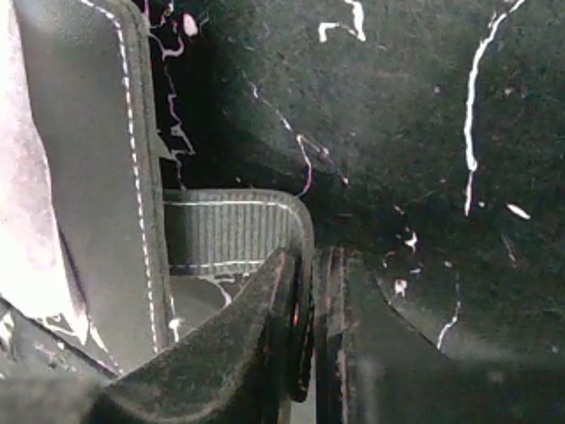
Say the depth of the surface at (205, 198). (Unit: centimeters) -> 16.5 cm from the camera.
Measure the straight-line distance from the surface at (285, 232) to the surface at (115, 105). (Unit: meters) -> roughly 0.047 m
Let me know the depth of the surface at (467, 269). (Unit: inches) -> Close to 5.5 in.
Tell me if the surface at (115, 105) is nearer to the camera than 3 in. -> No
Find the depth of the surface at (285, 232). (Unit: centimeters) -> It's about 16.1 cm away.
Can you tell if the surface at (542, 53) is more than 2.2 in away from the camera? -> Yes
